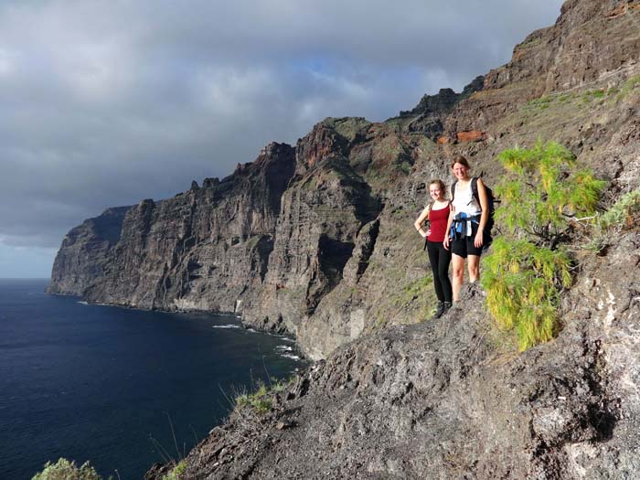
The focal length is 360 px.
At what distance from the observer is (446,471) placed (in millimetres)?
5117

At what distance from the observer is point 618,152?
22.6 ft

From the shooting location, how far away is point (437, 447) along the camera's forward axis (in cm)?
553

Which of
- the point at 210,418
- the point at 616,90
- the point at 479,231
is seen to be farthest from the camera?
the point at 210,418

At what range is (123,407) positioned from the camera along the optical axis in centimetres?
5266

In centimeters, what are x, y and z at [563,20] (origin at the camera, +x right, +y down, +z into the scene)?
(4084, -3678, 5978)

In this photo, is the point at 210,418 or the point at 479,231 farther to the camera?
the point at 210,418

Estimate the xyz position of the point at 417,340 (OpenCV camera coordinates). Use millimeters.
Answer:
(2180, 2252, 7984)

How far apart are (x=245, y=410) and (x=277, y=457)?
273cm

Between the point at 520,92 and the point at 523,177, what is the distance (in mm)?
66233

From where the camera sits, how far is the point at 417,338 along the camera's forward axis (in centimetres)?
806

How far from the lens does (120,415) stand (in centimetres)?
4944

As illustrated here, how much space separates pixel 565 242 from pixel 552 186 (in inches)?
38.0

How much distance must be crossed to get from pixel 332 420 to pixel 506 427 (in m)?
4.06

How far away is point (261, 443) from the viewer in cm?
808

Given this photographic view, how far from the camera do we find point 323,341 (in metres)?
74.3

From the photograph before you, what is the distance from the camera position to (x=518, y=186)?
6066 millimetres

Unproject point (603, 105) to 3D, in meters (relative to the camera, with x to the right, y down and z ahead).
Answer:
(25.14, -11.90, 31.58)

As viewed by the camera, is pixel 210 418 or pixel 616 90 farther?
pixel 210 418

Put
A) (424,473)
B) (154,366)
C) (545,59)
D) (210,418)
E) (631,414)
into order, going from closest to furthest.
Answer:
(631,414), (424,473), (210,418), (545,59), (154,366)

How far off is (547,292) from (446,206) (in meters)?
3.50

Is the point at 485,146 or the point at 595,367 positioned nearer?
the point at 595,367

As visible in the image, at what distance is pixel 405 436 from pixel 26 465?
164 ft
